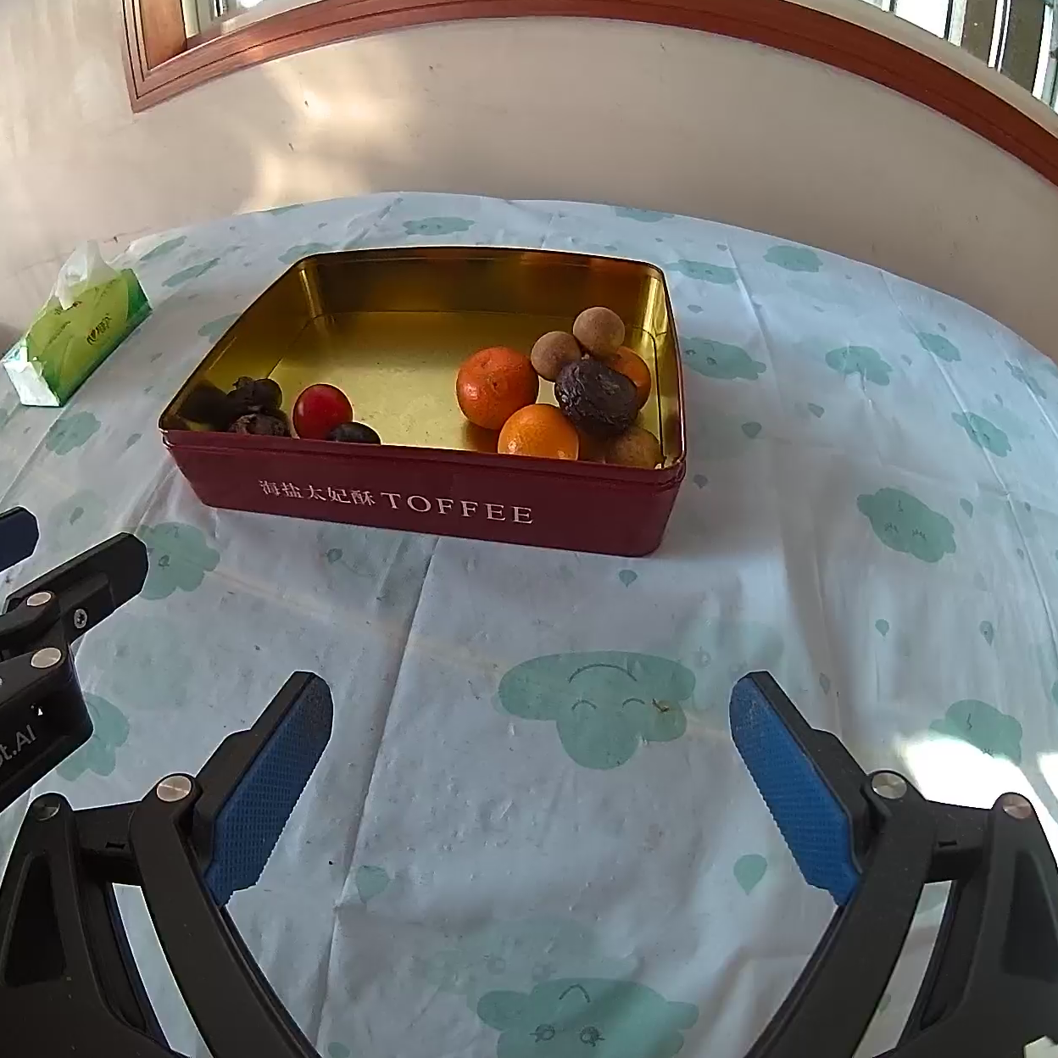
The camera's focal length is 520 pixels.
**Question:** For the dark wrinkled fruit at (598, 398), is its width over 1 in?
**Answer:** Yes.

**Question:** Quick one: the cloth or the dark wrinkled fruit at (598, 398), which is farther out from the camera? Use a full sentence.
**Answer:** Of the dark wrinkled fruit at (598, 398) and the cloth, the one sitting further away is the dark wrinkled fruit.

